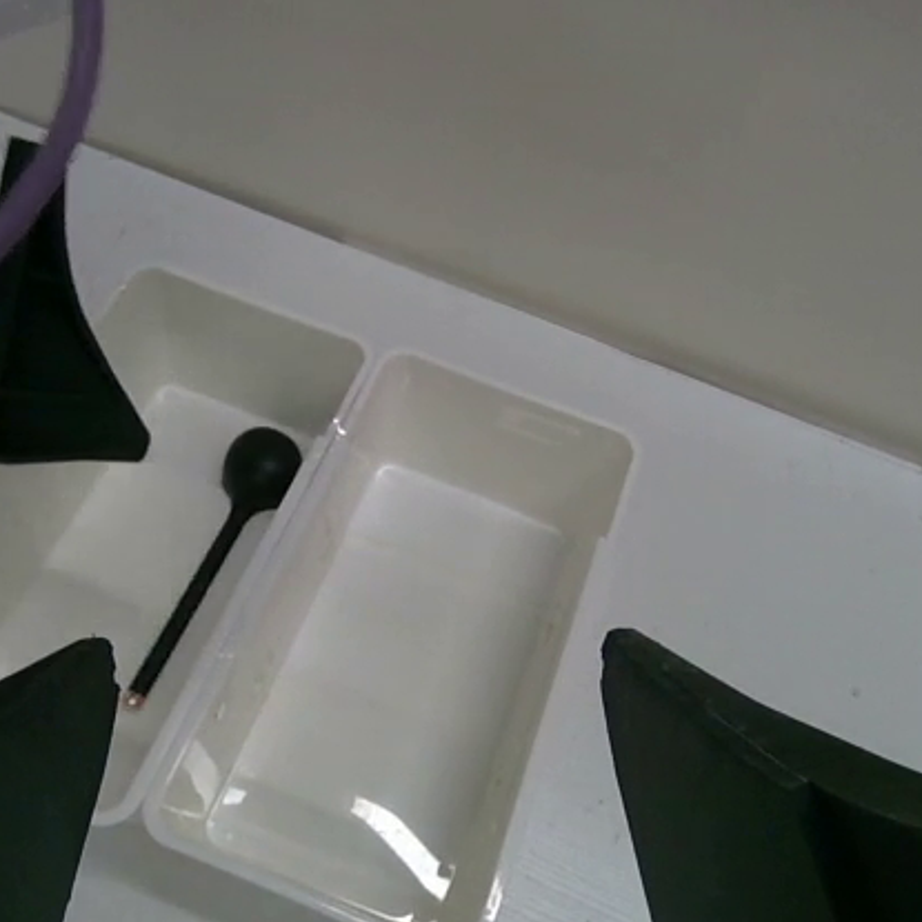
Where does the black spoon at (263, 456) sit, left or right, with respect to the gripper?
Left
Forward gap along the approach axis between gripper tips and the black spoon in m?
0.271 meters
